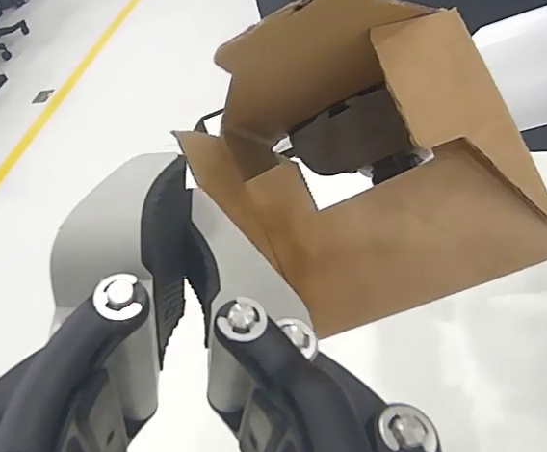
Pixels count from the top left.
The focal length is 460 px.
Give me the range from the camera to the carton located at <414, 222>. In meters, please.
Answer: around 0.17 m
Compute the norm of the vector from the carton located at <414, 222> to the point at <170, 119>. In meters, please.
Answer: around 1.97 m
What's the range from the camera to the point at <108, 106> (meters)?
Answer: around 2.20 m
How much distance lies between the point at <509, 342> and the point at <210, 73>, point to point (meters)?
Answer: around 1.96 m
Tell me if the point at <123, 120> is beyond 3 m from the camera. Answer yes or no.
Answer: no
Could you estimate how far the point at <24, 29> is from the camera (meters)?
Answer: around 3.14 m
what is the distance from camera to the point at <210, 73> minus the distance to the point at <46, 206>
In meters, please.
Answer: around 0.37 m
